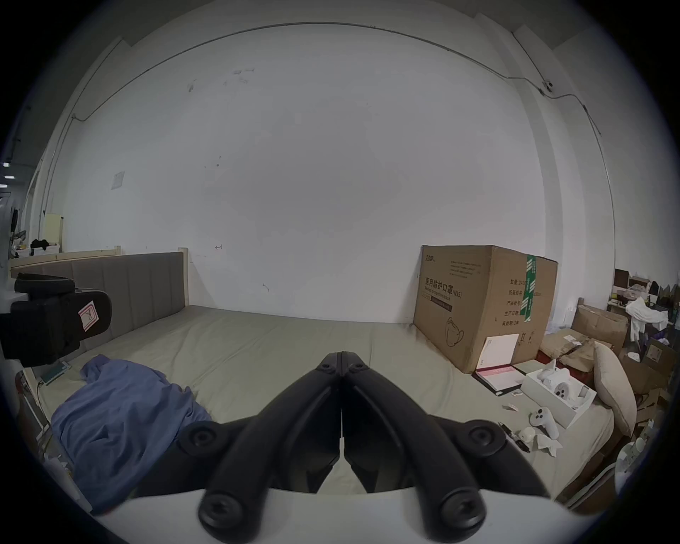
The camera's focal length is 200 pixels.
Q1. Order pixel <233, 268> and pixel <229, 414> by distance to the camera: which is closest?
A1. Pixel <229, 414>

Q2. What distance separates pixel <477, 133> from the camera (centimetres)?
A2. 106.2 cm

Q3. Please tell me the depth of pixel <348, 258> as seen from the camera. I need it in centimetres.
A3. 114.8 cm

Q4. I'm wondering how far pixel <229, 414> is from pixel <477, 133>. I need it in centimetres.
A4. 207.0 cm

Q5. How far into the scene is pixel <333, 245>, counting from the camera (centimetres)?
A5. 113.5 cm

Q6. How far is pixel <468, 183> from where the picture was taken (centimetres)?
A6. 111.0 cm

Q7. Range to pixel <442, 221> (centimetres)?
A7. 114.2 cm

